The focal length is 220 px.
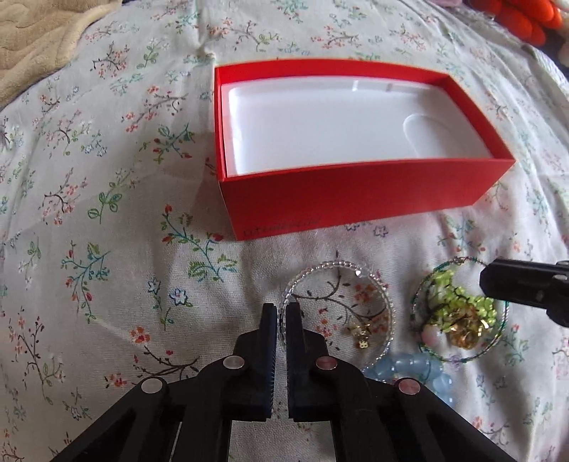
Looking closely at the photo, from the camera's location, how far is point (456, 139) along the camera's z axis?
14.9 cm

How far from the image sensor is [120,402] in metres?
0.05

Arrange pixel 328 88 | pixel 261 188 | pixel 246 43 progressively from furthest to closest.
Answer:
pixel 246 43
pixel 328 88
pixel 261 188

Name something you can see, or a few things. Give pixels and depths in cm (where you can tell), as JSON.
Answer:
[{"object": "bed", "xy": [107, 213], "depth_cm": 14.4}, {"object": "box", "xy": [356, 199], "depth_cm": 12.7}, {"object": "clear bracelet", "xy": [338, 309]}]

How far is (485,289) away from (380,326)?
0.07 metres

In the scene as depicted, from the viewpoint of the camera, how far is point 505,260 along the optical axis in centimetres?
10.4

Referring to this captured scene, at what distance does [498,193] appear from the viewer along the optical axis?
165 mm

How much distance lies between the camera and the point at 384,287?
0.14m

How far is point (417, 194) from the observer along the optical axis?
0.13 meters

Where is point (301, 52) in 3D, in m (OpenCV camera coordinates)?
(0.017, -0.194, 0.220)

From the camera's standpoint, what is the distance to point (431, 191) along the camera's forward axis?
13.1 centimetres

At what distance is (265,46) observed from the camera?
22.1 centimetres

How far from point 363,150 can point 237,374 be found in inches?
4.98

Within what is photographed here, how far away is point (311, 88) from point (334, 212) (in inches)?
3.39

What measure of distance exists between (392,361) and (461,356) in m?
0.05

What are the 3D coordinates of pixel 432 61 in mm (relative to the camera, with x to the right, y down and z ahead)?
(188, -226, 234)

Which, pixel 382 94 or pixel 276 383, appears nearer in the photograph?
pixel 276 383

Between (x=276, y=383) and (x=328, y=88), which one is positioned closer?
(x=276, y=383)
